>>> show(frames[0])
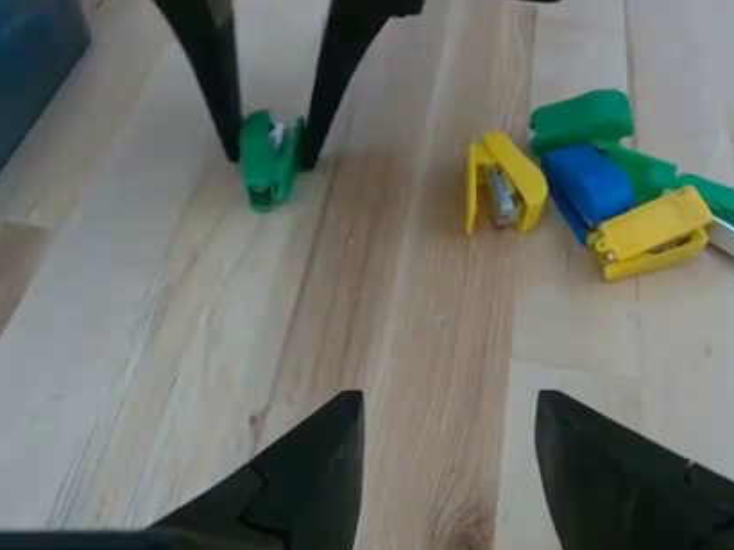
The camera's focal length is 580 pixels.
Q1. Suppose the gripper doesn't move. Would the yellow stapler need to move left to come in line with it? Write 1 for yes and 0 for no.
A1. 1

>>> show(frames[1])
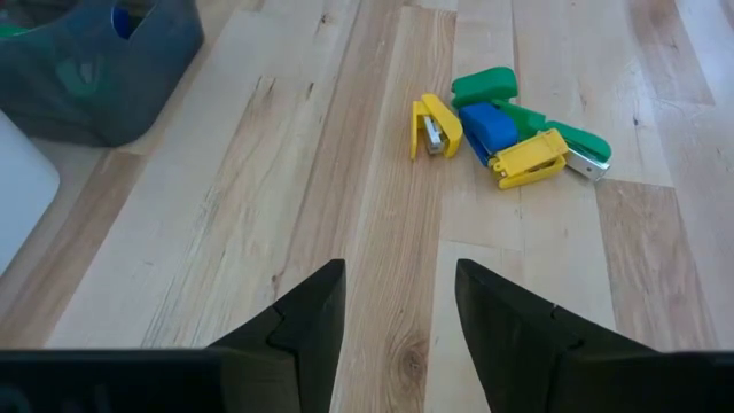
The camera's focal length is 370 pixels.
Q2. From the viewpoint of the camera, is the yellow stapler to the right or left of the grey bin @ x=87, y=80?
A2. Right

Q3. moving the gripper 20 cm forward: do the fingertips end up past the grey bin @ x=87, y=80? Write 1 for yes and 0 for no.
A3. 1

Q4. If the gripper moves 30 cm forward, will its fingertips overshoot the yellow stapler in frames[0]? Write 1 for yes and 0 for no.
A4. 1

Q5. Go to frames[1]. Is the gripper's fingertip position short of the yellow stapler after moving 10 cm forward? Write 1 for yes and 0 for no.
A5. 1

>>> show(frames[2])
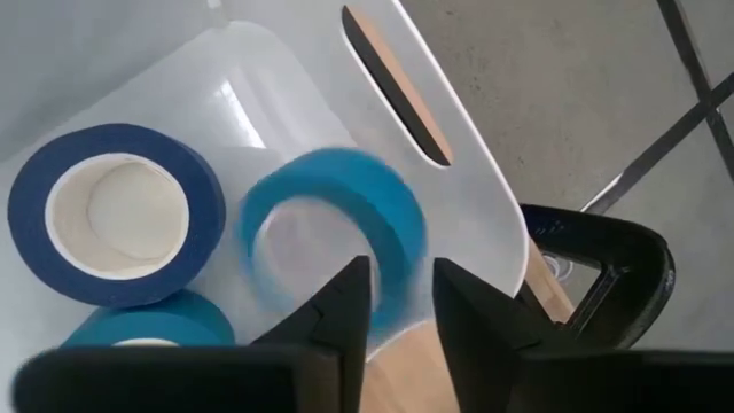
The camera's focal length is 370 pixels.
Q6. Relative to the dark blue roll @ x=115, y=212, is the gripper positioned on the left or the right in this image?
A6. Right

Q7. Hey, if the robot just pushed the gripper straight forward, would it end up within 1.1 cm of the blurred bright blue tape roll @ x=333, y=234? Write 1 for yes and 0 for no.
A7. 0

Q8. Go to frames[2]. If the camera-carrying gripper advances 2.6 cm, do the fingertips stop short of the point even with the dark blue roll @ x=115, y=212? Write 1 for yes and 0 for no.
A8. 1

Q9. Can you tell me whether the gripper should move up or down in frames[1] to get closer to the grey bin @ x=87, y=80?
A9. Up

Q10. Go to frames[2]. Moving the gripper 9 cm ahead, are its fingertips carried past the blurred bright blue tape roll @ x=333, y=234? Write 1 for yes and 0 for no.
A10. 1

